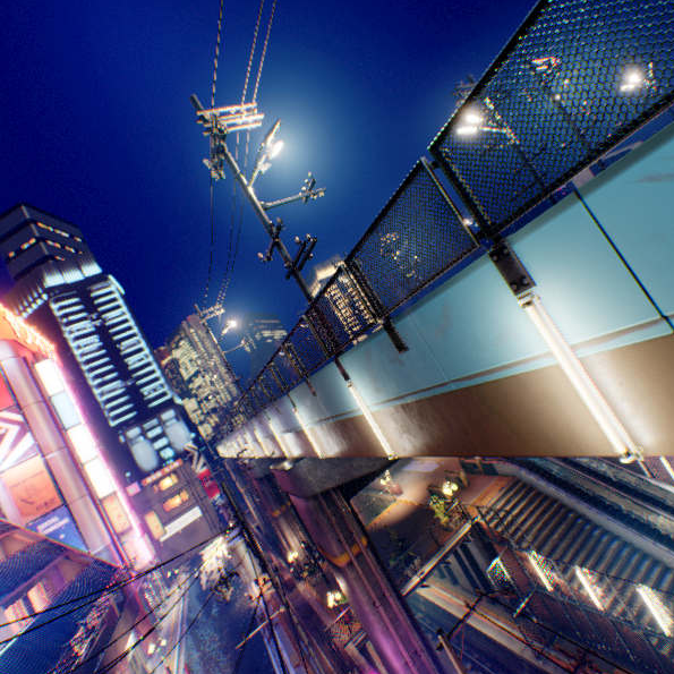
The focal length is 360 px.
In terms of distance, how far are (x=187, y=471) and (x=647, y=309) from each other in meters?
61.7

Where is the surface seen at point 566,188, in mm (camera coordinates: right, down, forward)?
(25391, -16391, 39975)

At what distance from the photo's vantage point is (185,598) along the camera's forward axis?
3697 cm

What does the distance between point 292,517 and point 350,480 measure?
13.3 metres

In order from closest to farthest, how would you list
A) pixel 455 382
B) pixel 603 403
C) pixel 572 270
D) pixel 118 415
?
1. pixel 572 270
2. pixel 603 403
3. pixel 455 382
4. pixel 118 415

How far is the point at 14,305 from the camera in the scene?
256 feet

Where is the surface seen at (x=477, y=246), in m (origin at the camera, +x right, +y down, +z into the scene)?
(1.50, -0.97, 3.87)

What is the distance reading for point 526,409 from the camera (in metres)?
4.55

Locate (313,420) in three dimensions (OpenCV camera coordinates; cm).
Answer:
(-77, 272, 1179)

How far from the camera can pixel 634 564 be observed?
17.8 meters

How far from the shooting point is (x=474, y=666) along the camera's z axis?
2160cm

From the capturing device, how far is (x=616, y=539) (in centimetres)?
1879

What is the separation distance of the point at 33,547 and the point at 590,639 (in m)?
32.5

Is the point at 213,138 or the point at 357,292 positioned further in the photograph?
the point at 213,138

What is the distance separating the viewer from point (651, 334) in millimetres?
3093

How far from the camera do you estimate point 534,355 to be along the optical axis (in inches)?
160

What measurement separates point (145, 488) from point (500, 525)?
51167 millimetres

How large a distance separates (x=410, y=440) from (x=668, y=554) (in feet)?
62.6

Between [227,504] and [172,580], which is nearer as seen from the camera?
[227,504]

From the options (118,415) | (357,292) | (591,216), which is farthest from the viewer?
(118,415)

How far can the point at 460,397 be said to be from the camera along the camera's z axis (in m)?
5.46

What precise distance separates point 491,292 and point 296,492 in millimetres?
13580

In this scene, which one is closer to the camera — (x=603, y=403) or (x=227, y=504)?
(x=603, y=403)
